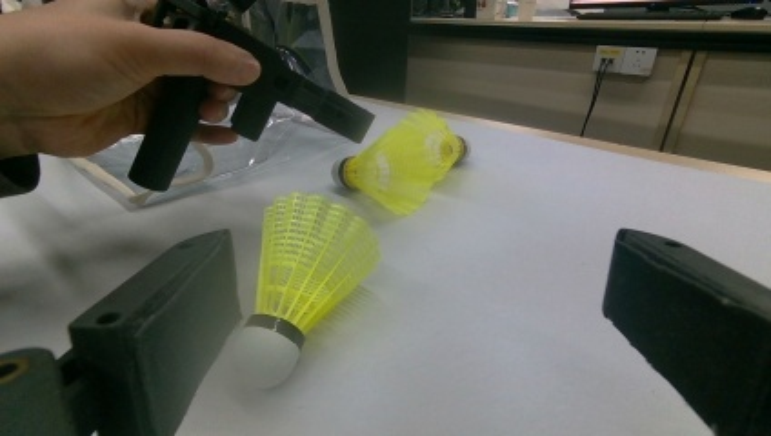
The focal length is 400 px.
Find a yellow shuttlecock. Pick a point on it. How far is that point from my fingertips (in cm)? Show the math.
Where the fingertips would meet: at (416, 240), depth ≈ 11.2 cm
Yellow shuttlecock: at (319, 258), depth ≈ 18.5 cm
Forward = object depth - fingertip depth = 18.5 - 11.2 = 7.3 cm
Right of the fingertips ≈ -4.0 cm
Down from the fingertips ≈ 1.3 cm
Straight-line distance = √(forward² + right² + down²) = √(7.3² + (-4.0)² + 1.3²) = 8.4 cm
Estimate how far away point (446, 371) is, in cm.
17.2
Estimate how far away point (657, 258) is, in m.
0.076
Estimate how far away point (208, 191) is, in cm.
33.9
